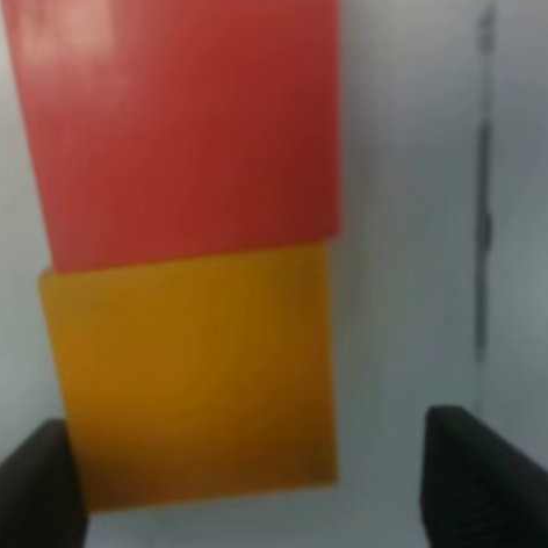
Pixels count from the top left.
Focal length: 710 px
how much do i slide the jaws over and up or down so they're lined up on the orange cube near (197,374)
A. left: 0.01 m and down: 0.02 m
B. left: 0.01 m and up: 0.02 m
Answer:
B
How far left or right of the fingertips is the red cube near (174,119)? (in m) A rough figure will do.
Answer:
Left: 0.01 m.
